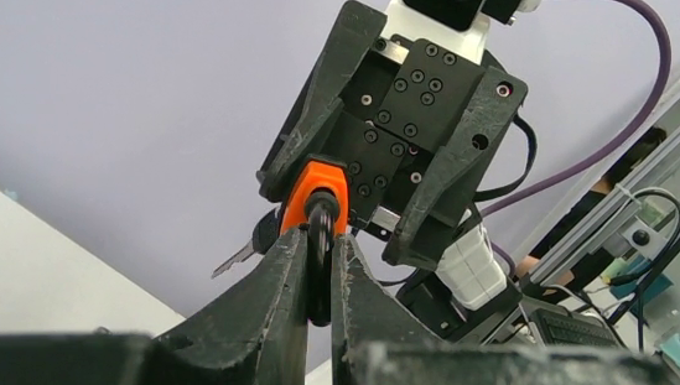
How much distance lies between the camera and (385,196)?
0.891ft

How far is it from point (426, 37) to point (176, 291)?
2.511ft

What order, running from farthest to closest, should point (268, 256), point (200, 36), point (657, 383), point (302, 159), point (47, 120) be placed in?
point (47, 120), point (200, 36), point (302, 159), point (268, 256), point (657, 383)

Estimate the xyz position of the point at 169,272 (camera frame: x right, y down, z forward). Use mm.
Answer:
(-290, 137, 914)

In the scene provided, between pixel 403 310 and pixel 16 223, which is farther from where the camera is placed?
pixel 16 223

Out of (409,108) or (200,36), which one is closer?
(409,108)

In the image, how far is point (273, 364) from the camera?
0.07 meters

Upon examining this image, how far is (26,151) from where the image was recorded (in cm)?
85.6

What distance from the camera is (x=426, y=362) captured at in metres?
0.03

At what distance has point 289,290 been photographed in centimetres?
10.1

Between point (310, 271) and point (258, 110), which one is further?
point (258, 110)

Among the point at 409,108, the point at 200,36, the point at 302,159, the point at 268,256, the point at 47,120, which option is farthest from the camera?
the point at 47,120

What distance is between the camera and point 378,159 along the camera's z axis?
0.27 meters

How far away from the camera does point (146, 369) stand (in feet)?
0.12

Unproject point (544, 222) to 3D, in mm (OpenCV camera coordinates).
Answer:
(346, 50, 907)

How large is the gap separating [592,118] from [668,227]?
19.5cm

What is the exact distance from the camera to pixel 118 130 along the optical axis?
0.84 metres

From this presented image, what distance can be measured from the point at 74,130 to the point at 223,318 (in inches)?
33.94

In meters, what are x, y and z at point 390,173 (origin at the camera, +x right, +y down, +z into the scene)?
(0.025, -0.009, 0.266)

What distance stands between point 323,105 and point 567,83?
0.70 meters

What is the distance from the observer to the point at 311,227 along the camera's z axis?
145mm

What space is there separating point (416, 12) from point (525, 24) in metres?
0.57

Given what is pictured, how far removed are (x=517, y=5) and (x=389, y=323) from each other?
9.07 inches
